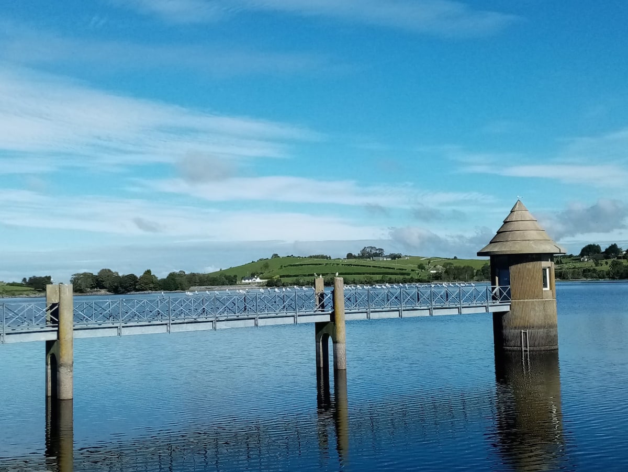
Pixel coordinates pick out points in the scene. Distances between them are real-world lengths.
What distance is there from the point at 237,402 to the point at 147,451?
8401 millimetres

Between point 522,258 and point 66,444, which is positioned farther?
point 522,258

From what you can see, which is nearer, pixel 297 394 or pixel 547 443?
pixel 547 443

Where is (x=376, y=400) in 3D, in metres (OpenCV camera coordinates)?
(3.13, 8.25, 34.84)

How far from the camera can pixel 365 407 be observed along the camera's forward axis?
33281 mm

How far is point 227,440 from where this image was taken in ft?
92.2

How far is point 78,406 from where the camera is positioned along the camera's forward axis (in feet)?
115

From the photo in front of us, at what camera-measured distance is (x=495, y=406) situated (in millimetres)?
32938

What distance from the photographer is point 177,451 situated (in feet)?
87.7

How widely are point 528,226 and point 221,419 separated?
2591cm

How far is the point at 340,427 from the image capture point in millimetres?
29719

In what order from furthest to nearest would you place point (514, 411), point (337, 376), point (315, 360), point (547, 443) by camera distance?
point (315, 360) > point (337, 376) > point (514, 411) > point (547, 443)

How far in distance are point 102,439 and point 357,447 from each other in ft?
34.4

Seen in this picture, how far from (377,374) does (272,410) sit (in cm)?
1122

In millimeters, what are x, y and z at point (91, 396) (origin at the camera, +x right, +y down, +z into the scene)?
(-12127, 8756, 37969)

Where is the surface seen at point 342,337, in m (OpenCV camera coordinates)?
(1.62, 5.80, 39.62)

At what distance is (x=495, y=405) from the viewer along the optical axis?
109 ft

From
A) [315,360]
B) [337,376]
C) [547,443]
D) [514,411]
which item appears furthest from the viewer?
[315,360]

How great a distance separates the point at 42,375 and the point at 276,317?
1802 centimetres

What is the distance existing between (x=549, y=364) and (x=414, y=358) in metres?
9.48

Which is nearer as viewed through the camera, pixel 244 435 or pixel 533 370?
pixel 244 435

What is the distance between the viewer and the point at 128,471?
24516mm

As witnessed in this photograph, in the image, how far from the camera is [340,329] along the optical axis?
39281 mm
